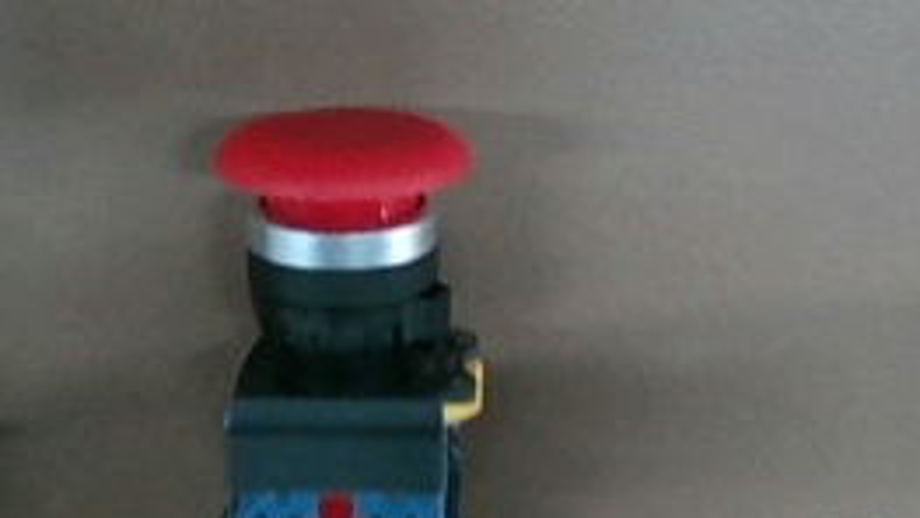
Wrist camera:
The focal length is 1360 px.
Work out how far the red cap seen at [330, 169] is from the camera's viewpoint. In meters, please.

0.194 meters

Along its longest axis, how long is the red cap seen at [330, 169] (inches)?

1.4 inches

